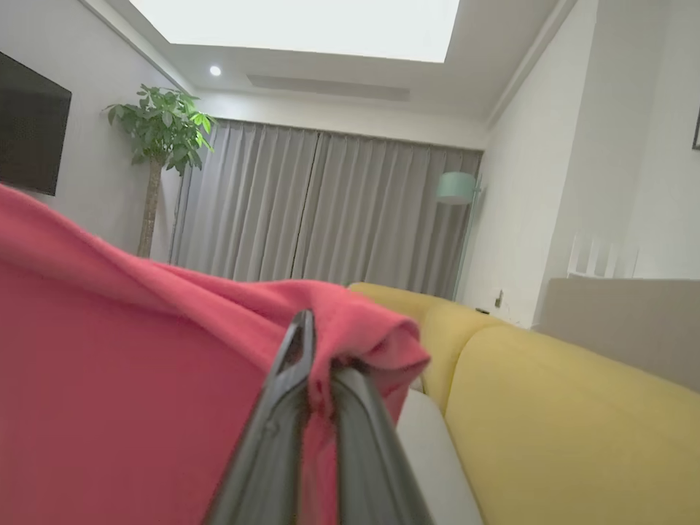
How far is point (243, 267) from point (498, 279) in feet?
7.983

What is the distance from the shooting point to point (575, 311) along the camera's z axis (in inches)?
50.01

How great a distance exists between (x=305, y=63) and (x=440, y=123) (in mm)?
1322

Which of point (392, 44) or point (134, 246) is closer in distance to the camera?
point (392, 44)

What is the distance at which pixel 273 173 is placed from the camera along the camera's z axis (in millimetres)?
3650

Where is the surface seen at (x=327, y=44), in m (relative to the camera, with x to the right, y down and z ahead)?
(-0.176, -1.617, 2.800)

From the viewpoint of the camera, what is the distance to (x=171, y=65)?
3.342 m

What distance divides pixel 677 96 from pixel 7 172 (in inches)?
126.01

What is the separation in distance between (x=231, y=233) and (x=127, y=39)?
1777mm

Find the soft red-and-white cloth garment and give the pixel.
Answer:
(31, 329)

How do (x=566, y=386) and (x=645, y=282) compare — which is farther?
(x=645, y=282)

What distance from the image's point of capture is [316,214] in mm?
3593

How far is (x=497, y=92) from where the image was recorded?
3022mm

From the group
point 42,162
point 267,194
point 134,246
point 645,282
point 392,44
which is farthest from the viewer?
point 267,194

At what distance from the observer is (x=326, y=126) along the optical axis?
141.35 inches

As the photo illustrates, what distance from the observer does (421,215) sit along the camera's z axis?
3.511 m

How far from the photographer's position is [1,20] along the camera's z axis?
1876 mm

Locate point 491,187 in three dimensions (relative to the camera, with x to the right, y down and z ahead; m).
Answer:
(1.059, -0.554, 2.865)
